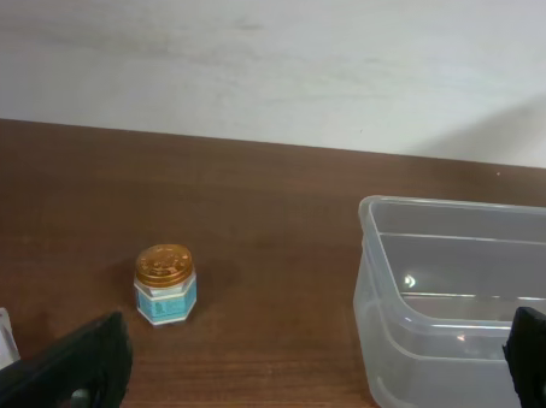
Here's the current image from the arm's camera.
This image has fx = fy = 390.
If I crop the image to keep only what lies left of the gripper, will the jar still be in the crop?
Options: no | yes
yes
To centre the jar in the photo, should the jar be slid left or right, as seen from the camera?
Options: right | left
right
